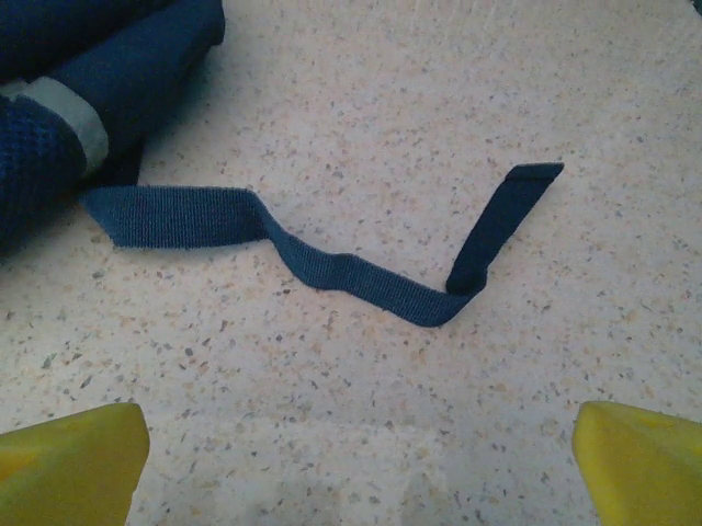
Check whether the camera can see a navy strap.
Answer: Yes.
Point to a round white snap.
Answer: Not visible.
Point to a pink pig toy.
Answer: Not in the image.
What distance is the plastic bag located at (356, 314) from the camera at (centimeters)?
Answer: Can't see any plastic bag.
Find the distance between the spot at pixel (129, 218) and the camera. (Unit: centimeters)
Answer: 16.4 centimeters.
